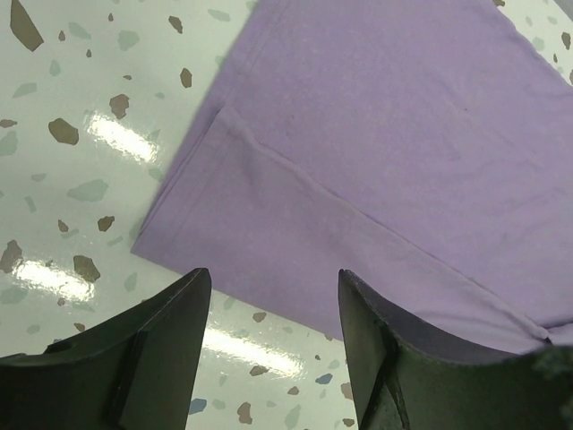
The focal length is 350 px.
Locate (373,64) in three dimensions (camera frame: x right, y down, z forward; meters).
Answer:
(0.072, -0.135, 0.306)

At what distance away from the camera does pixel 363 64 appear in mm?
302

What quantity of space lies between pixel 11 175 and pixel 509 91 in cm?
44.7

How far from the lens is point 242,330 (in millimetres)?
276

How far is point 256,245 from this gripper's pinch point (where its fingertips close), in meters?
0.13

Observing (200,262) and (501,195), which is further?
(501,195)

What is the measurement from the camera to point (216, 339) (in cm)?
26.9

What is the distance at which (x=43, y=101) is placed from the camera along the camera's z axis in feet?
0.73

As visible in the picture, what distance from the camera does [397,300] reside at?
0.33 metres

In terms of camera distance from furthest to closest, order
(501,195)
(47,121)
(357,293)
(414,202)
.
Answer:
1. (501,195)
2. (414,202)
3. (47,121)
4. (357,293)

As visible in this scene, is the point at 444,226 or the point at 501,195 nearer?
the point at 444,226

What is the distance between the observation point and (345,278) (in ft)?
0.44

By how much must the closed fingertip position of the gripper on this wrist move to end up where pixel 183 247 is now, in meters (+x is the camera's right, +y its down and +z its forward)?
(-0.072, -0.002, 0.109)

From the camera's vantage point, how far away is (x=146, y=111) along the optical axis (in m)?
0.24

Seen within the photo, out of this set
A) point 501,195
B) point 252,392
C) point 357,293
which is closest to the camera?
point 357,293

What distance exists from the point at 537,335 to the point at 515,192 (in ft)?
0.56

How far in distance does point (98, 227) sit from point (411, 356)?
0.23 meters

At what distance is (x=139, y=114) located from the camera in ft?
0.79

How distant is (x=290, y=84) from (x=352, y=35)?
0.07 meters

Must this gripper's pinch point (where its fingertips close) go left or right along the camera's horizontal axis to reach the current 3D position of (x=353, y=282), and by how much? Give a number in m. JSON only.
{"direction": "right", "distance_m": 0.029}

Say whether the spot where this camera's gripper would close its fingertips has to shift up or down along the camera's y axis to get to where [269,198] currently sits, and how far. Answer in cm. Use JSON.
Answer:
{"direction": "up", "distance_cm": 4.0}

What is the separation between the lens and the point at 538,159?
0.39 m

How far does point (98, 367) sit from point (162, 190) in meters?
0.20

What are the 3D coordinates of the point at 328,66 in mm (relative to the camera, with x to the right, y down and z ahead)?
(30, -126, 291)

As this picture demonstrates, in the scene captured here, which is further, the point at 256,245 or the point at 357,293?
the point at 256,245

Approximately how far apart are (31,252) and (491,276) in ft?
1.34

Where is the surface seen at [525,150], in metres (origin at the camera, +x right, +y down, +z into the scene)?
(0.254, -0.073, 0.377)
